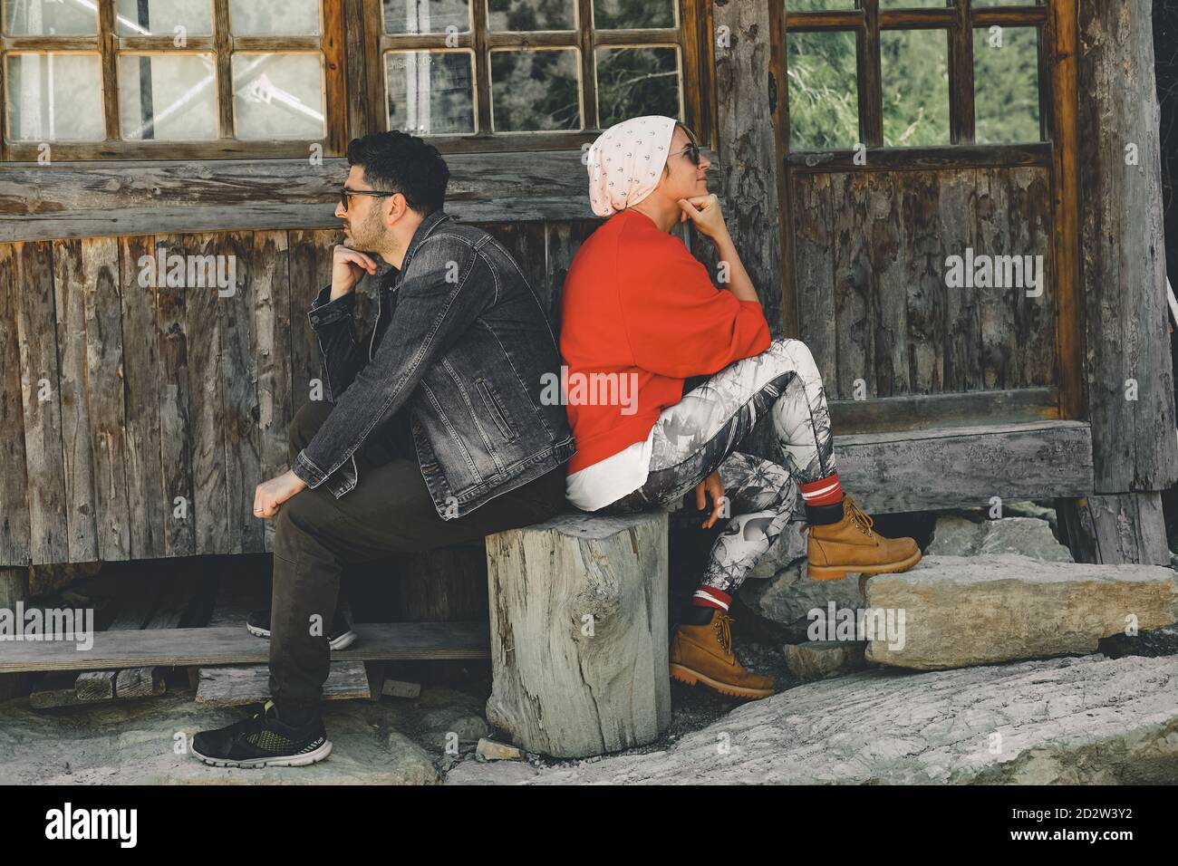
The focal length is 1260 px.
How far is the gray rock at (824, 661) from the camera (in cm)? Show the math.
Edge pixels: (784, 662), (865, 657)
Actual span ≈ 28.5 cm
Span in pixels = √((865 - 784)² + (662 - 657)²) = 81 px
Depth = focal length × actual span / span in pixels = 1260 × 28.5 / 81 = 443.3 cm
